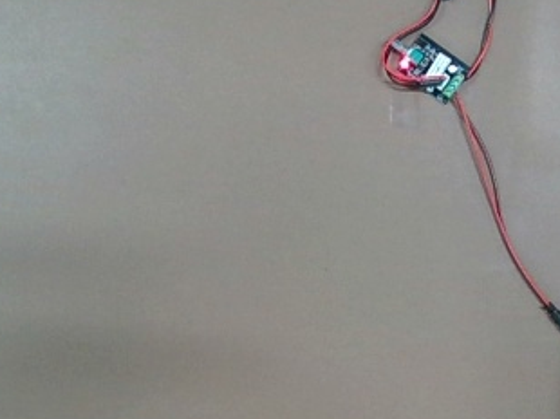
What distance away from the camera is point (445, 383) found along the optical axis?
0.577 meters

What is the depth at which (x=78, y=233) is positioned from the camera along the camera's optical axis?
594 millimetres

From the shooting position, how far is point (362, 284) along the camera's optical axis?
578mm

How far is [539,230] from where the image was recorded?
0.562 m

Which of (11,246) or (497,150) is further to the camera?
(11,246)

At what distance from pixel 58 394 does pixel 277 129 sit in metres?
0.290

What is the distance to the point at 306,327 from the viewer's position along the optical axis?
0.584m

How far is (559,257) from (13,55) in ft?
1.553

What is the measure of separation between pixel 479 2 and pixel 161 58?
259 millimetres

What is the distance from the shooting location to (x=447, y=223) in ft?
1.865

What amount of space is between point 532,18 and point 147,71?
1.024 ft

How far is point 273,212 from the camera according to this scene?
580 mm

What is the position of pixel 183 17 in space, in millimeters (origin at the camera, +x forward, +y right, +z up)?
(576, -75, 152)

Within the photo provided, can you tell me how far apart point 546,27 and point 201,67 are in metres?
0.280

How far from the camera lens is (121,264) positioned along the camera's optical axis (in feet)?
1.945

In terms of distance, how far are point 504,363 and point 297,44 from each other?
12.44 inches

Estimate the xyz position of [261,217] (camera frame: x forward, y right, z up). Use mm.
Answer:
(581, -14, -7)

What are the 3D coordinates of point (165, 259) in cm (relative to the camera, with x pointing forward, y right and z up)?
(59.0, -9.3, -4.2)

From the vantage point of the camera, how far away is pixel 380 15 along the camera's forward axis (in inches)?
22.14
